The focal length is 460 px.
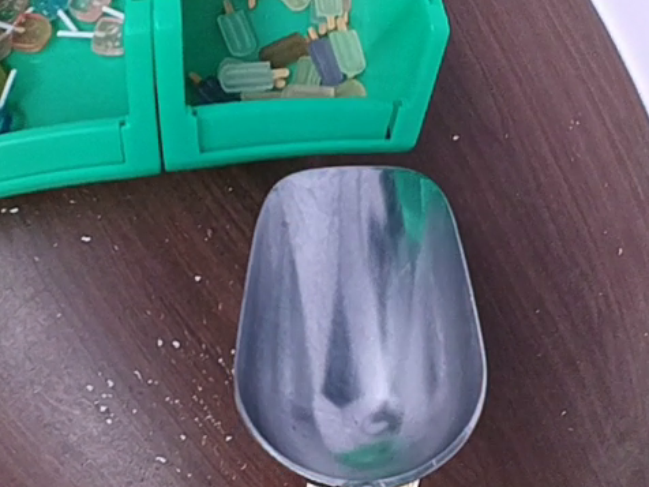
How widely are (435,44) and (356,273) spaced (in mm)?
121

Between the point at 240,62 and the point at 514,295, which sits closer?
the point at 240,62

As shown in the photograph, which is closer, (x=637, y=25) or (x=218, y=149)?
(x=218, y=149)

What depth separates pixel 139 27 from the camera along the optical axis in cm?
14.9

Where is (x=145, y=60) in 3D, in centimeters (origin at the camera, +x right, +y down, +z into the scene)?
(-6.9, -6.9, 15.8)

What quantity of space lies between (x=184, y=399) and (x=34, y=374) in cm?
9.6

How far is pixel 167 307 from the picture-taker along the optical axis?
26.5 centimetres

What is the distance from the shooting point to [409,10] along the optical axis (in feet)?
0.64

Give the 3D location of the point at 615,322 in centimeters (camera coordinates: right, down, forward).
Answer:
(29.1, 7.8, 39.6)

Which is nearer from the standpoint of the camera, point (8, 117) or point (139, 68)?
point (139, 68)

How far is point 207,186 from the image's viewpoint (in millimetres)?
277

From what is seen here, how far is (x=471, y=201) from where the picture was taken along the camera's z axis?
0.34 metres

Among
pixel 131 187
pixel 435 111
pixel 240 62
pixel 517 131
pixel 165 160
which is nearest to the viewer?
pixel 165 160

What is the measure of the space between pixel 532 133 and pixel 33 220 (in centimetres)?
38.5

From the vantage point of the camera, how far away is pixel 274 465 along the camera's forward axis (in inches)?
11.02

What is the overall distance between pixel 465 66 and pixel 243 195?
0.21m

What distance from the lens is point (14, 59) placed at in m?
0.20

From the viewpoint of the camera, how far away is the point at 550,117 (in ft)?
1.24

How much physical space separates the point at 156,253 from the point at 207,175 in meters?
0.06

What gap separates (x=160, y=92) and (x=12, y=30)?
121 millimetres

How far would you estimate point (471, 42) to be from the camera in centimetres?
35.1

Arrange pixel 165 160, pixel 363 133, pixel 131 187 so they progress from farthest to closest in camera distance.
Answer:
pixel 131 187
pixel 363 133
pixel 165 160

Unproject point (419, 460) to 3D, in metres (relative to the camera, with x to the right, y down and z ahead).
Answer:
(0.019, 0.044, 0.085)
